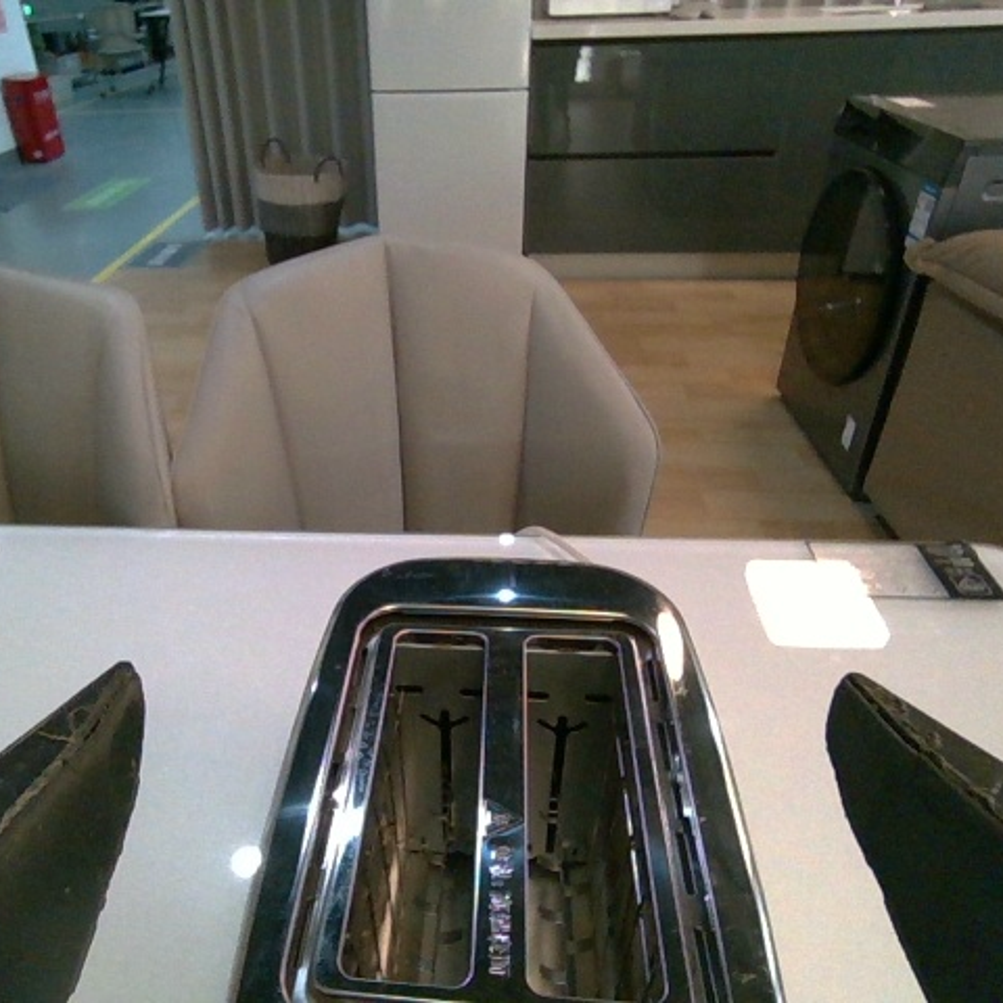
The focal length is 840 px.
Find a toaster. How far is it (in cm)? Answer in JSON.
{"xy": [510, 803], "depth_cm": 27.5}
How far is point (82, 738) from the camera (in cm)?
8.3
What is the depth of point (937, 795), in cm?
8.1
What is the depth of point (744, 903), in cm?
24.1
